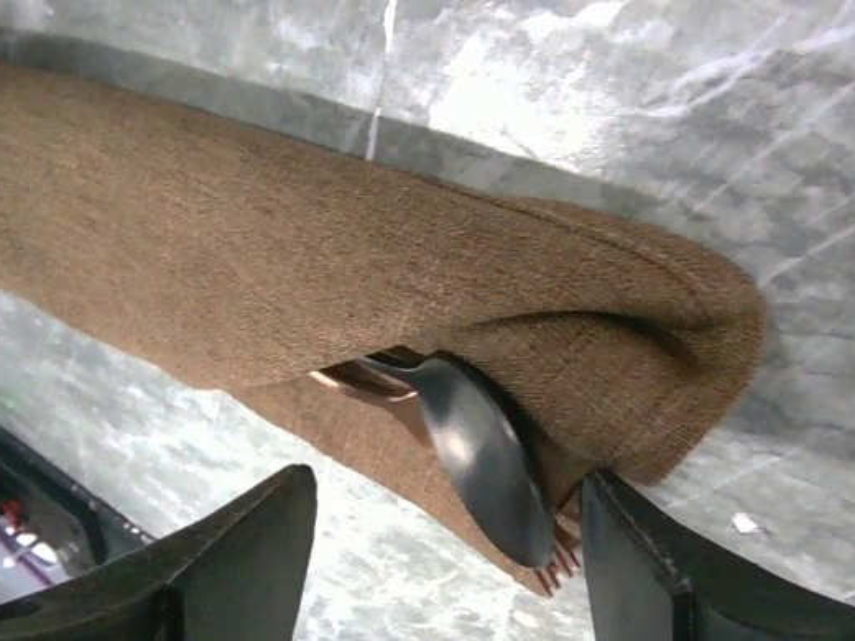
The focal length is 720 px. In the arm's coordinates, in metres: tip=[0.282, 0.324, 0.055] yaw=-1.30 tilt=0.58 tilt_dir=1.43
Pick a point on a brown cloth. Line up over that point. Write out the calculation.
Brown cloth: pixel (244, 253)
Spot straight below the gripper: (465, 462)
Error right in the picture ≈ -0.060 m
Error up in the picture ≈ 0.032 m
Picture right, in the arm's axes = (cos(yaw), sin(yaw)) = (cos(-1.30), sin(-1.30)) = (0.267, -0.964)
Picture up, in the arm's axes = (-sin(yaw), cos(yaw)) = (0.964, 0.267)
Move = error right · picture right + error up · picture up = -0.060 · (0.267, -0.964) + 0.032 · (0.964, 0.267) = (0.015, 0.066) m
New position = tip + move = (0.282, 0.324) + (0.015, 0.066) = (0.297, 0.390) m
Distance to move = √(0.015² + 0.066²) = 0.068 m
Lined up already (within 0.02 m)? 0.068 ≥ 0.02, so no
